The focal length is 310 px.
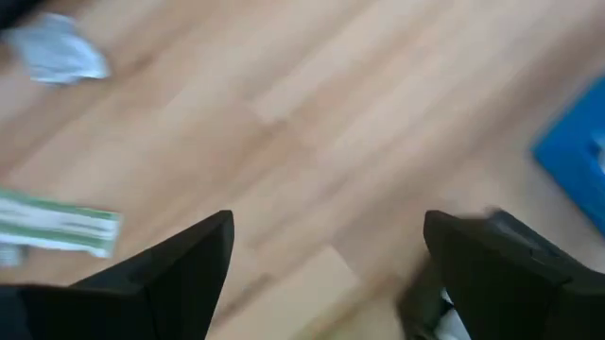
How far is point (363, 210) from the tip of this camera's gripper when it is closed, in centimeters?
13.1

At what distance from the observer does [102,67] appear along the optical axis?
20.2 centimetres

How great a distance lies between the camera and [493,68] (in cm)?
23.7

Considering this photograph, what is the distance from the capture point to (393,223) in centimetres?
23.9

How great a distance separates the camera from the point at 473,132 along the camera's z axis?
0.240 metres

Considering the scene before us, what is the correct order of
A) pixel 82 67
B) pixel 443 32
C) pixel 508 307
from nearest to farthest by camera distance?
pixel 508 307, pixel 82 67, pixel 443 32

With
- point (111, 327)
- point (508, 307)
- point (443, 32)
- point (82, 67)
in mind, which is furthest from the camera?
point (443, 32)

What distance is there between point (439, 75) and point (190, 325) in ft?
0.766

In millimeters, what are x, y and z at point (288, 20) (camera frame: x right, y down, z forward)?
(-12, -108, 216)

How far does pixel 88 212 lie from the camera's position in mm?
213

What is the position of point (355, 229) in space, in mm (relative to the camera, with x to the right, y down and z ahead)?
(39, 44, 236)

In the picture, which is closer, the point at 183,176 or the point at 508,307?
the point at 508,307

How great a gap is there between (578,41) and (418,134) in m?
0.151

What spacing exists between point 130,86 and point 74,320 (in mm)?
205

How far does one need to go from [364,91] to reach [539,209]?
0.583 ft

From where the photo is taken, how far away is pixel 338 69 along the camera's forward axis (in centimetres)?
22.3

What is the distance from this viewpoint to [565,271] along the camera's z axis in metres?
0.064

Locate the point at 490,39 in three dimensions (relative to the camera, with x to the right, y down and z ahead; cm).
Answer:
(14.3, -10.4, 23.4)

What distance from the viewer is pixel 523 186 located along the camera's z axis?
0.815 ft

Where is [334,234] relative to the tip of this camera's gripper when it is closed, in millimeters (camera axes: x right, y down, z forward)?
(12, 28, 125)

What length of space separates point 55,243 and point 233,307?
13.1 centimetres

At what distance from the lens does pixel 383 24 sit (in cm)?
22.4

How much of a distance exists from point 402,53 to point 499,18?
0.083 m

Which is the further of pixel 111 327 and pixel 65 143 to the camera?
pixel 65 143

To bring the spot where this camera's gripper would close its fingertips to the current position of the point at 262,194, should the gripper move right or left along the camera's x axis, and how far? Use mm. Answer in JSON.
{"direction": "left", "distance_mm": 41}

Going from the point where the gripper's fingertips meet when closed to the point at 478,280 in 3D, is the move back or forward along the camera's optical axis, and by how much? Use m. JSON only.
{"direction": "back", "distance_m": 0.030}

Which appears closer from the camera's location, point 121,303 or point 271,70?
point 121,303
